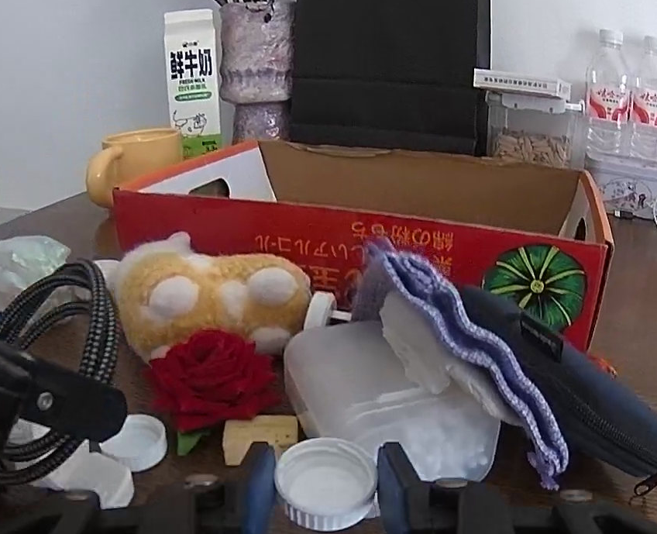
1. how much further back is the spot at column 3, row 162 compared to the spot at column 535, row 218
Measure in centimetres. Tell me briefly.
by 71.5 centimetres
2. Which one's further back, the spot at column 243, row 238 or the spot at column 521, row 302? Answer in a sentence.
It would be the spot at column 243, row 238.
3. Say which is nearer to the lens: the spot at column 302, row 12 or the spot at column 191, row 413. Answer in a sentence.
Pretty sure it's the spot at column 191, row 413.
4. How much distance lies between the spot at column 435, row 130 and the spot at column 3, row 162, point to point? Measure in centimetres. Tell me briefly.
Estimated: 105.3 centimetres.
5. Based on this photo, what's the distance between the spot at column 191, row 413 and the spot at column 243, row 238? Measure in centimetres. Answer in a sentence.
I'd say 15.0 centimetres.
